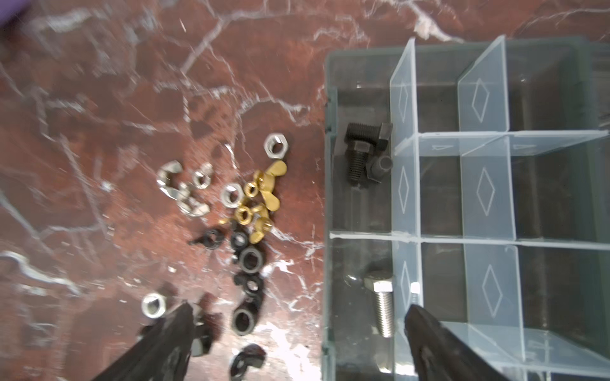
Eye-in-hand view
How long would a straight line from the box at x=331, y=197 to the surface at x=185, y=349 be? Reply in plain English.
Approximately 5.3 inches.
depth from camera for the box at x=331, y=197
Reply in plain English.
Looks like 7.3 inches.
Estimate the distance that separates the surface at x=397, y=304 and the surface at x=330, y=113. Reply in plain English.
Best guess: 6.5 inches.
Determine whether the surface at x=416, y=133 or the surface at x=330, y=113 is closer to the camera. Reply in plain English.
The surface at x=416, y=133 is in front.
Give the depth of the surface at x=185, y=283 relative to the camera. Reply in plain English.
The surface at x=185, y=283 sits about 9.1 inches away.
